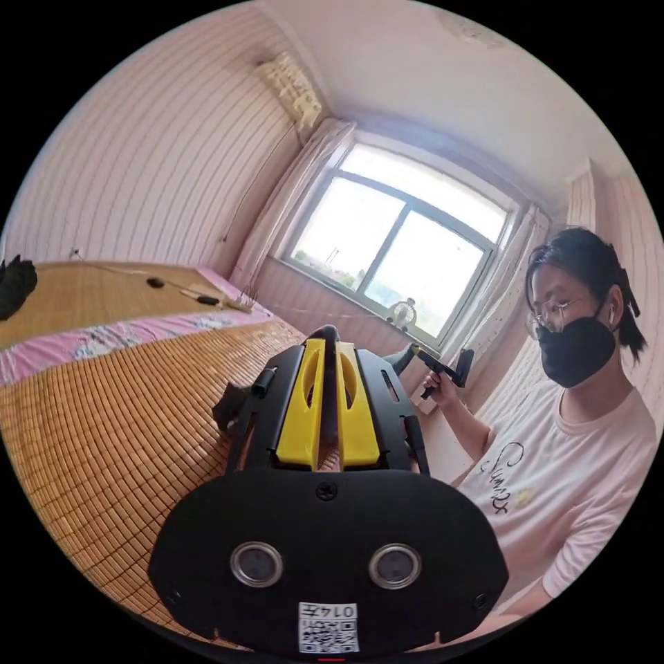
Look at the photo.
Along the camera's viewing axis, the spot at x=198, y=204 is 1263 mm out.
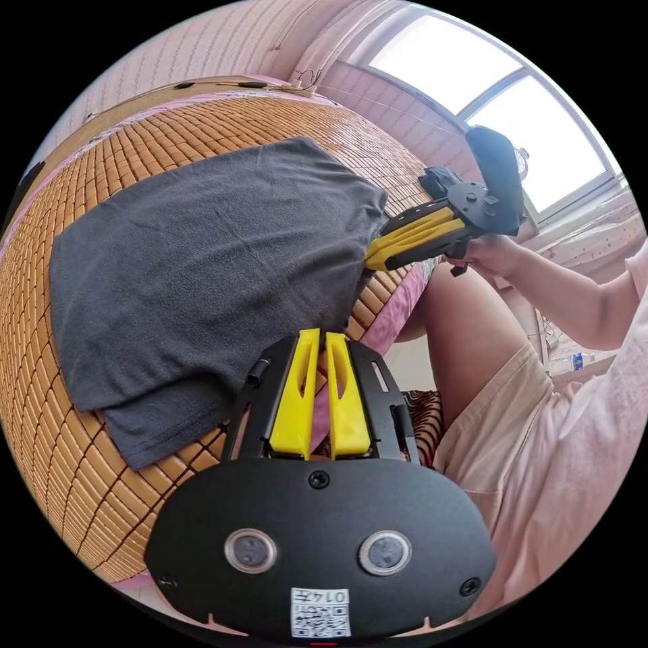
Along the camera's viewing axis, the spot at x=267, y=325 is 169 mm out.
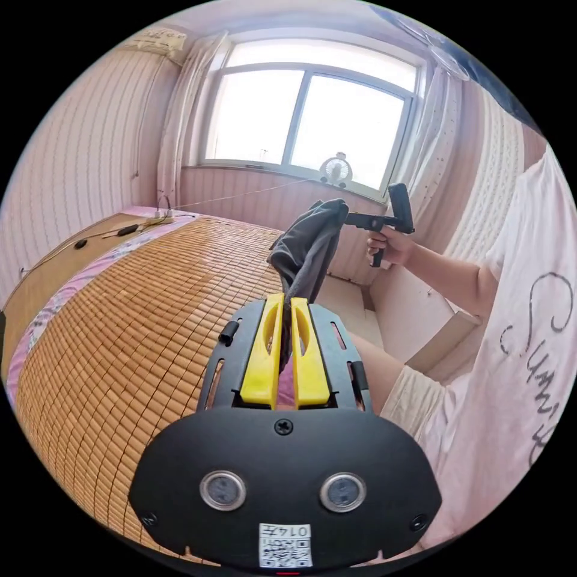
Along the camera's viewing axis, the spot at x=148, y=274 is 526 mm out.
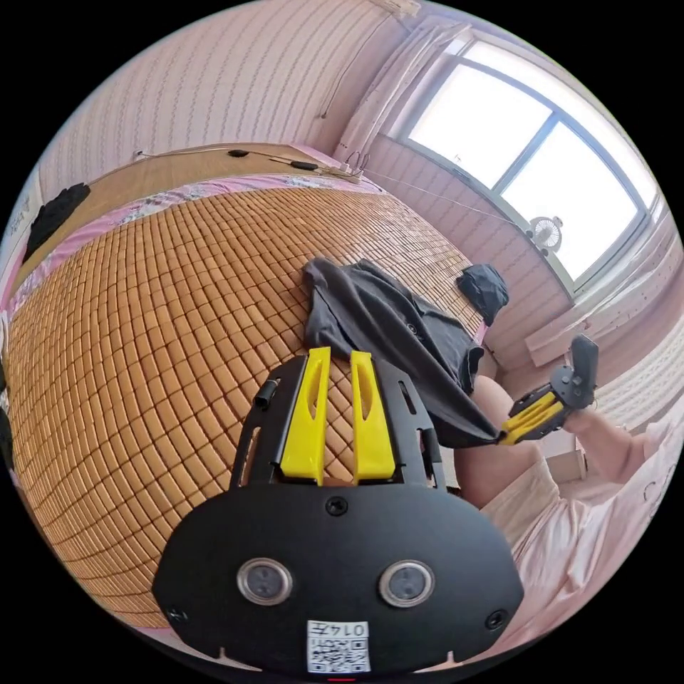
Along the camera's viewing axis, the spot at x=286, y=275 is 400 mm out.
